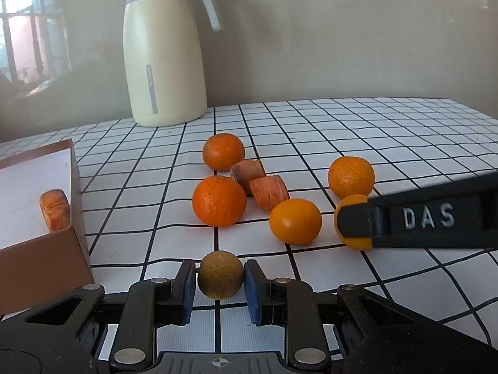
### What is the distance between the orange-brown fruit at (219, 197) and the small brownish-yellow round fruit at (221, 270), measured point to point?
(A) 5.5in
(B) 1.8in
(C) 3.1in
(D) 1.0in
(C)

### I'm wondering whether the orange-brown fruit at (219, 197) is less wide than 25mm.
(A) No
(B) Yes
(A)

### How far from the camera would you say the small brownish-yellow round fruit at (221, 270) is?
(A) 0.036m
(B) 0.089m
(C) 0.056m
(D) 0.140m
(D)

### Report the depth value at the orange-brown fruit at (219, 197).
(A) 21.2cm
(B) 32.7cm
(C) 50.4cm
(A)

